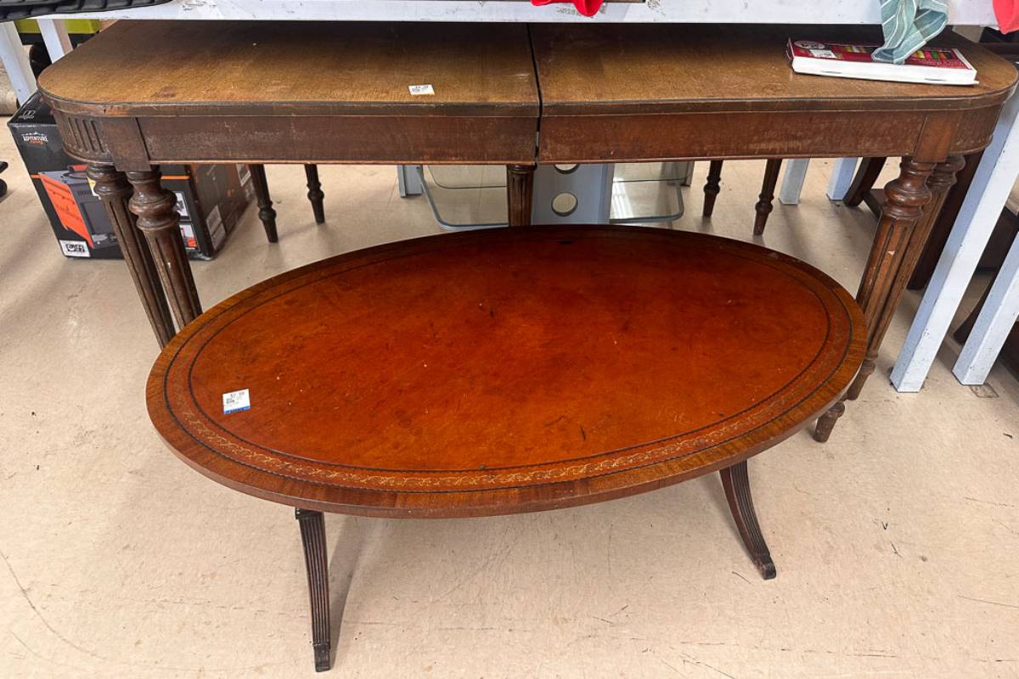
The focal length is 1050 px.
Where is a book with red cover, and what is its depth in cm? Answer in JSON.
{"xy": [872, 70], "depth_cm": 171.4}
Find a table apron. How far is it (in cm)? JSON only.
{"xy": [520, 134], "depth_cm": 167.5}
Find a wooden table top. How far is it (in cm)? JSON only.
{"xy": [503, 369], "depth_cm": 158.1}
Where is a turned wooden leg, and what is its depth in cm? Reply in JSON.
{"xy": [893, 259], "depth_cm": 188.2}
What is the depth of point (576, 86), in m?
1.693
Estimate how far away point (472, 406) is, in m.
1.519
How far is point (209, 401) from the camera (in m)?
1.535
